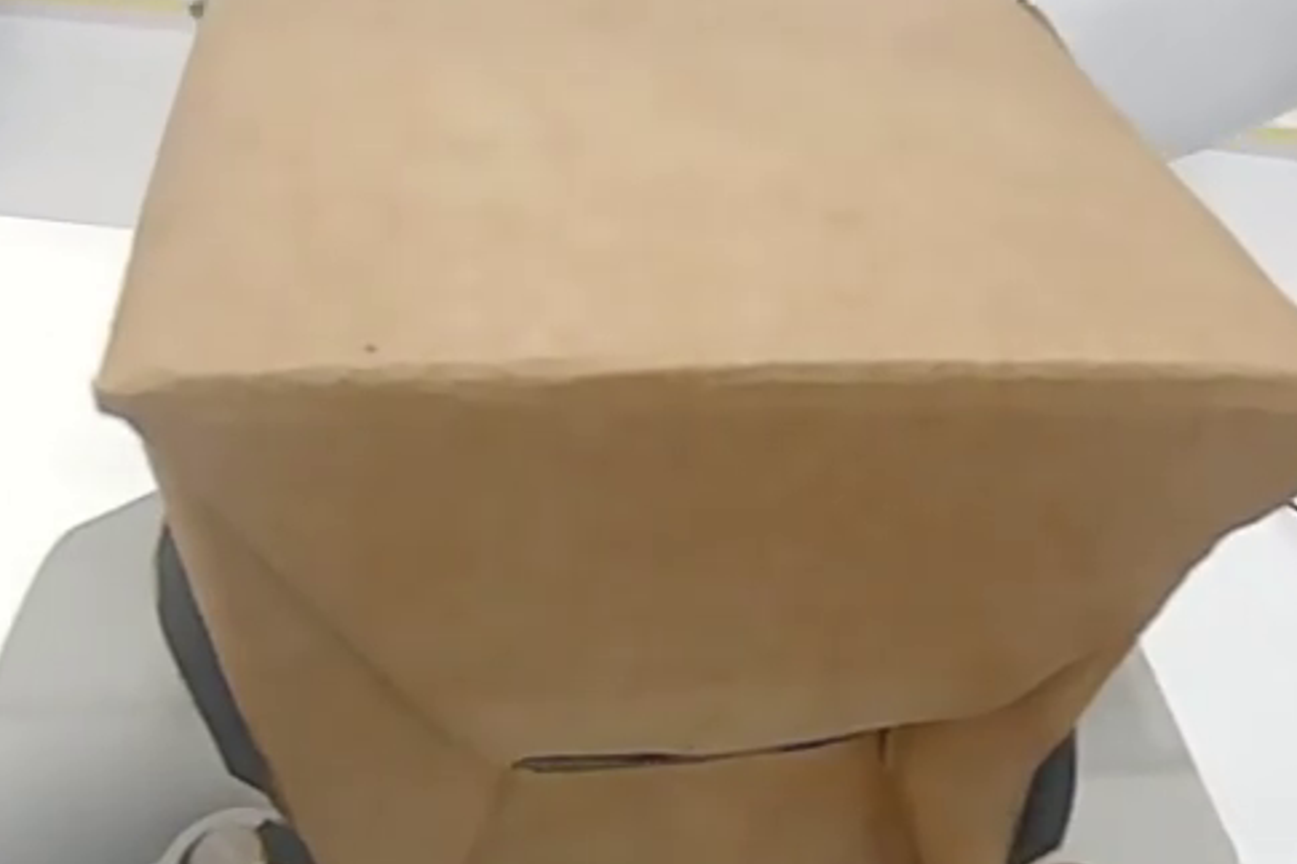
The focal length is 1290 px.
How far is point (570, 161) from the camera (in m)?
0.086
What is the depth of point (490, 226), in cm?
8.0
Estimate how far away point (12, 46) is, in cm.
246.8
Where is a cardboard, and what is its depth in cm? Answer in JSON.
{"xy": [685, 410], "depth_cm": 7.3}
